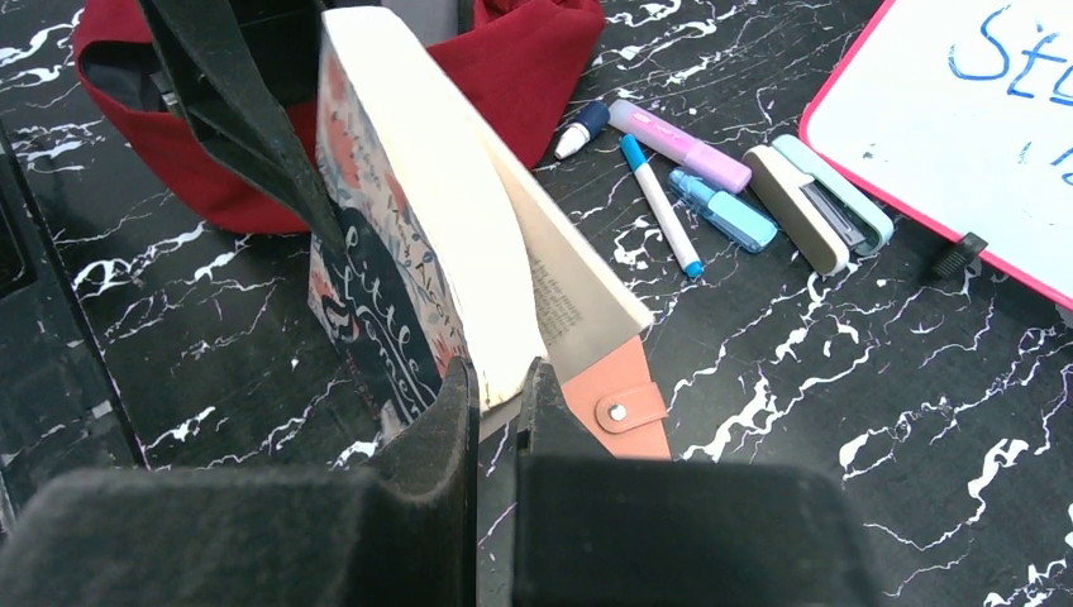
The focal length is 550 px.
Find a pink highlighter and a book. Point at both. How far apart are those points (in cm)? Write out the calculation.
Pink highlighter: pixel (661, 135), depth ≈ 40.3 cm
Book: pixel (471, 277), depth ≈ 14.2 cm
Difference across the image ≈ 16.1 cm
Depth difference = 40.3 - 14.2 = 26.1 cm
Distance = √(difference across the image² + depth difference²) = √(16.1² + 26.1²) = 30.7 cm
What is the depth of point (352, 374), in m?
0.320
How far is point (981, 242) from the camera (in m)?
0.340
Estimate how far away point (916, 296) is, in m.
0.366
